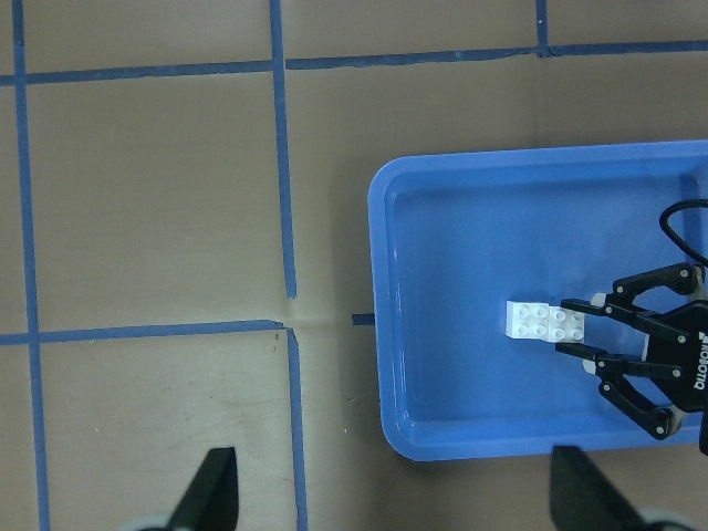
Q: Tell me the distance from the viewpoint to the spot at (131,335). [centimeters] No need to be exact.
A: Somewhere near 48 cm.
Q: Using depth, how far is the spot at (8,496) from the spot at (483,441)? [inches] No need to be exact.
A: I get 17 in.
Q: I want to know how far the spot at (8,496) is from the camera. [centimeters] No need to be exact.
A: It's about 48 cm away.
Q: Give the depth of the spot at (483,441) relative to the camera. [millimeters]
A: Depth: 448 mm.
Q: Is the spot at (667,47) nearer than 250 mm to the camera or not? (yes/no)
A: No
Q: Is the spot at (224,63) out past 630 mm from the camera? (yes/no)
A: No
